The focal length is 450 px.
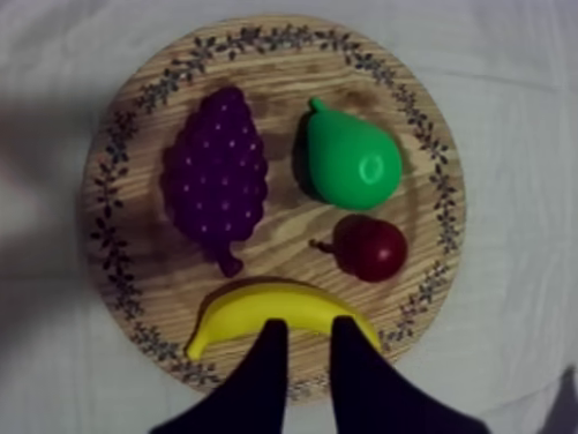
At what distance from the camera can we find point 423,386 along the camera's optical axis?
15.74 inches

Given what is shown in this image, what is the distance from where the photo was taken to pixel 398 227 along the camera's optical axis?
1.263 feet

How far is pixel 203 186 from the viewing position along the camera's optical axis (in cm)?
30.9

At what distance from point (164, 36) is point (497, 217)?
0.360 m

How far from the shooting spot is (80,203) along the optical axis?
33.2 cm

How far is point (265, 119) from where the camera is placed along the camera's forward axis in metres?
0.363

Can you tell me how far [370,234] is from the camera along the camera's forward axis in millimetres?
345

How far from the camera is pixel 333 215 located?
37.6cm

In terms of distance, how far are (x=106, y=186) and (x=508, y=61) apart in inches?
16.52

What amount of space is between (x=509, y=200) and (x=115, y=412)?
429 mm

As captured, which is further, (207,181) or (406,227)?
(406,227)

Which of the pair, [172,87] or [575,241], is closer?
[172,87]

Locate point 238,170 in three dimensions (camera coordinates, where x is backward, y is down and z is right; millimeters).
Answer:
(-314, -33, -36)

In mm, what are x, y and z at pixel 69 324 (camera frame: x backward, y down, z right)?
(-331, 89, -182)

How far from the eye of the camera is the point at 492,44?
421mm

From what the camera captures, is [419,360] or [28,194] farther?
[419,360]

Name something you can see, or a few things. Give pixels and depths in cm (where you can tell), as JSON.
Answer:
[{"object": "banana", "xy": [282, 308]}, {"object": "board", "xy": [282, 248], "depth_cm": 36.7}, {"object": "grapes", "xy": [215, 174], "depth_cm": 31.0}]

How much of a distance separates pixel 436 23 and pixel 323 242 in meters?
0.252
